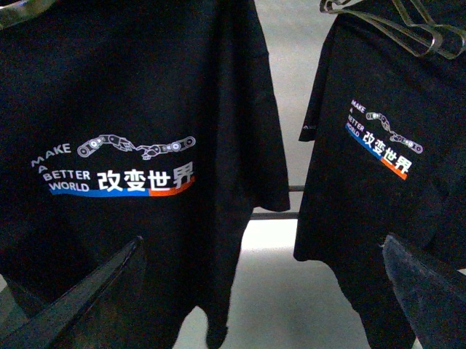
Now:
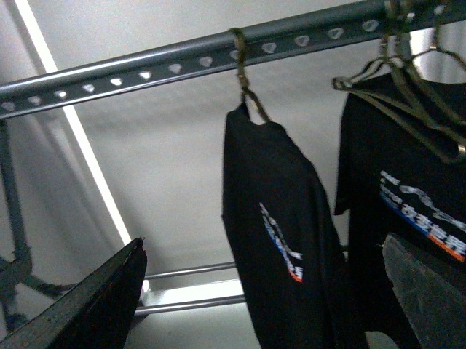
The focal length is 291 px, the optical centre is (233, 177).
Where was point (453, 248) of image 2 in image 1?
[401, 168]
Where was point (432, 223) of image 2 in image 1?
[386, 146]
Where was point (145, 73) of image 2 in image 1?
out of view
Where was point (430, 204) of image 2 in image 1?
[389, 128]
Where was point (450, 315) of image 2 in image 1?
on the gripper
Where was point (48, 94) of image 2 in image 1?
out of view
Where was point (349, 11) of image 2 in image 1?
out of view
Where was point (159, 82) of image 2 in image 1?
out of view
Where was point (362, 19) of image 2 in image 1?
out of view
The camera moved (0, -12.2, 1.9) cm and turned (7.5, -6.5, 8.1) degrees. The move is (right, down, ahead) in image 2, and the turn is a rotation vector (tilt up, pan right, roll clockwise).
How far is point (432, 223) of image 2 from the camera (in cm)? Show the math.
Match in image 1: (386, 146)
Lens distortion: small
Without the rotation = (386, 146) rotated by (-7.5, 6.5, -8.1) degrees = (425, 158)
Parallax in y = 158 - 223 = -65 px
Pixels from centre = 158 - 177 = -19 px
Depth = (focal length * move down - pixels from centre * move ahead) / parallax = (291 * (-12.2) - (-19) * 1.9) / (-65) = (-3550.2 - (-36.1)) / (-65) = -3514.1 / (-65) = 54.1 cm
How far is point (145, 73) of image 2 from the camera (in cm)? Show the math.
Match in image 1: out of view, so can't triangulate
Depth by eye: about 45.8 cm
